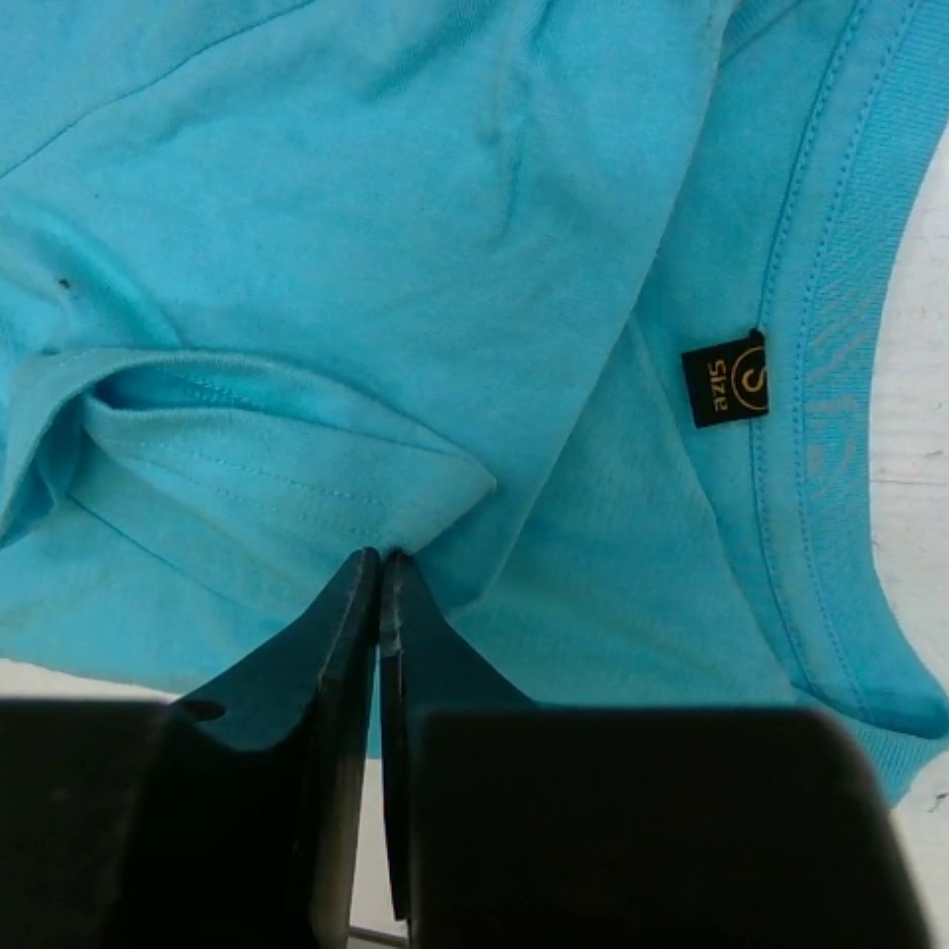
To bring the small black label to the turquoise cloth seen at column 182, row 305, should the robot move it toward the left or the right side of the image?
Left
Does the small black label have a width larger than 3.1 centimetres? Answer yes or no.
No
